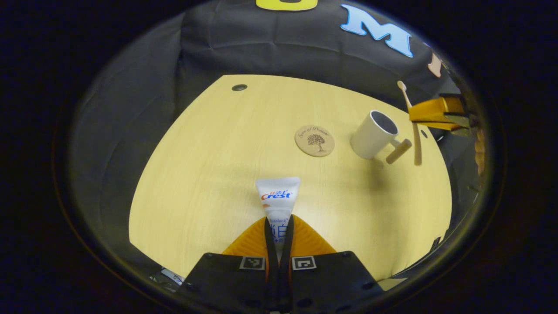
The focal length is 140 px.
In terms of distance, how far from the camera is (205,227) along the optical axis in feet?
0.586

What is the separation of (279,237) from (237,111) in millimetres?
349

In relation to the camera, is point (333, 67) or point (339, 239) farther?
point (333, 67)

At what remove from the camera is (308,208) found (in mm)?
220

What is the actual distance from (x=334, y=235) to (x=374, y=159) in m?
0.238

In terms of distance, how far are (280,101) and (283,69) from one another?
43.2 cm

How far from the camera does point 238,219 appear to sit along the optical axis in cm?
19.7

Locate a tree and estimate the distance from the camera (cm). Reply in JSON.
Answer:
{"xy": [314, 141], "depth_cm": 30.6}

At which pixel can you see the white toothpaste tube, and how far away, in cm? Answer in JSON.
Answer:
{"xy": [279, 198], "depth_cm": 14.5}

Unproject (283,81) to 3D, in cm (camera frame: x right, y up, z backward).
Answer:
(1.8, 35.8, -48.7)

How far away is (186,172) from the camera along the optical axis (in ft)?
0.759

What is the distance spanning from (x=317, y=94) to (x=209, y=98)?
1.246 feet

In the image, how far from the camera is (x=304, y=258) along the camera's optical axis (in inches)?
2.47

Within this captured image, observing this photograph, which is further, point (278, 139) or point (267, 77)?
point (267, 77)

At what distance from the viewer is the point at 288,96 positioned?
1.360 ft

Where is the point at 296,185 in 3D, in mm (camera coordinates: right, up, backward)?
(20, -37, -161)

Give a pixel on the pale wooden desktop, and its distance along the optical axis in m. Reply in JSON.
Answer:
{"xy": [218, 174], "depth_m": 0.239}

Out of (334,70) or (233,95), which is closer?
(233,95)

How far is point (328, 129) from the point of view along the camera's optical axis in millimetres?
339

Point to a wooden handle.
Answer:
(399, 151)

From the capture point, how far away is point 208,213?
0.638 feet
